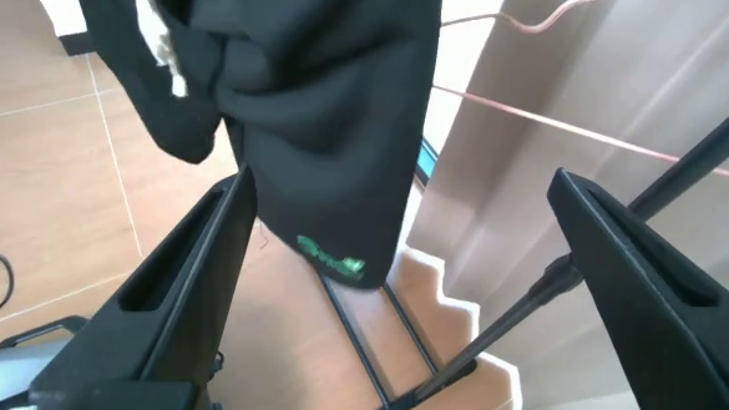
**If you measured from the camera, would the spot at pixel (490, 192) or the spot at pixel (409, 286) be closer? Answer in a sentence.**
The spot at pixel (490, 192) is nearer the lens.

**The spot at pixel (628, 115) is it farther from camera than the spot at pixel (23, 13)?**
Nope

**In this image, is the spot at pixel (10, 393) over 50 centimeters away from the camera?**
Yep

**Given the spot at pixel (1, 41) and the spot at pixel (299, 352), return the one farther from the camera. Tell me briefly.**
the spot at pixel (1, 41)

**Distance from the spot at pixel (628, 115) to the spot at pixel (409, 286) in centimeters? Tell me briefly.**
Looks like 85.1 centimeters.

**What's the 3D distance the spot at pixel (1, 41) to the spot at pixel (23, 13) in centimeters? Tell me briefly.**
approx 21.0 centimeters

